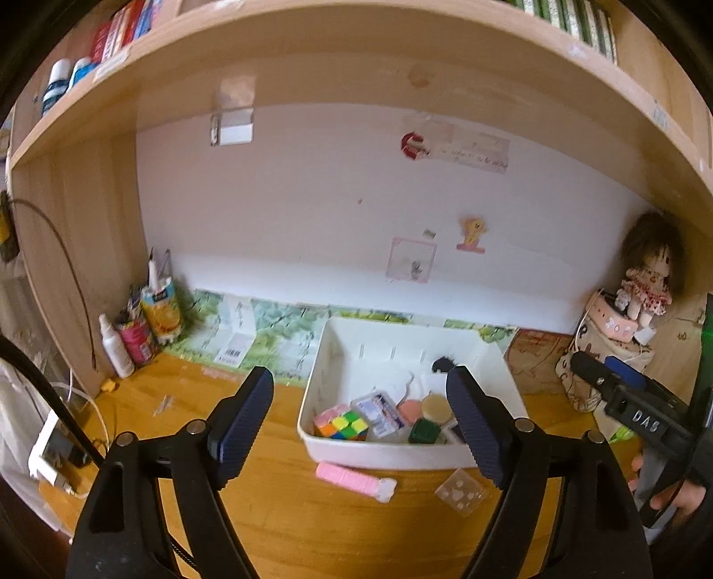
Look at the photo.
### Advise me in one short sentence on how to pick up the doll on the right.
Hold it gently around the body rather than pulling its hair or dress.

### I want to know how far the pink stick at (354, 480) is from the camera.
approximately 29.1 centimetres

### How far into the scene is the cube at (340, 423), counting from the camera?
approximately 33.0 centimetres

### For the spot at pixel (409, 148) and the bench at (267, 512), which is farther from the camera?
the spot at pixel (409, 148)

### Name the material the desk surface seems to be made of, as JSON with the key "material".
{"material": "wood"}

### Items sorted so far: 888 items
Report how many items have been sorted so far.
888 items

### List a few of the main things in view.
Doll, books, white bin, colorful cube, pink tube, white bottle

